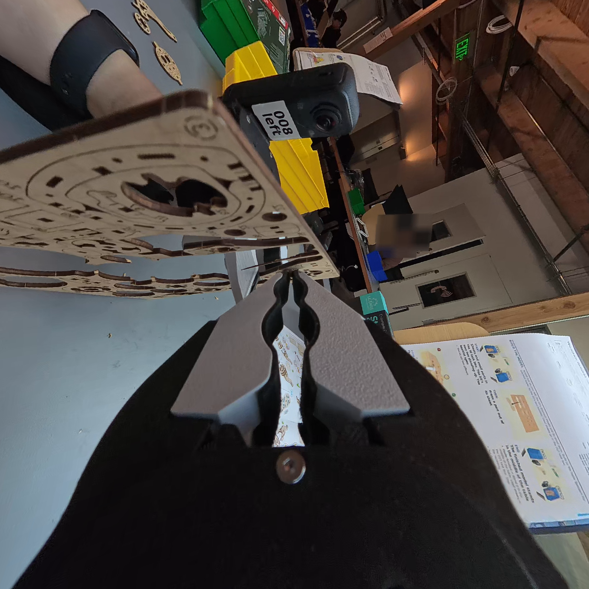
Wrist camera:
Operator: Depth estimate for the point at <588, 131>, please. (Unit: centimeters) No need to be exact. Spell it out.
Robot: three hundred three centimetres
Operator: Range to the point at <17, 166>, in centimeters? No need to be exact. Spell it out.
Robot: five centimetres
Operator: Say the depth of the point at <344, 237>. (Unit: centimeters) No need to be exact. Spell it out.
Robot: two hundred twenty-nine centimetres
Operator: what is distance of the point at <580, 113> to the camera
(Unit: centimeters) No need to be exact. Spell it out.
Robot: three hundred five centimetres
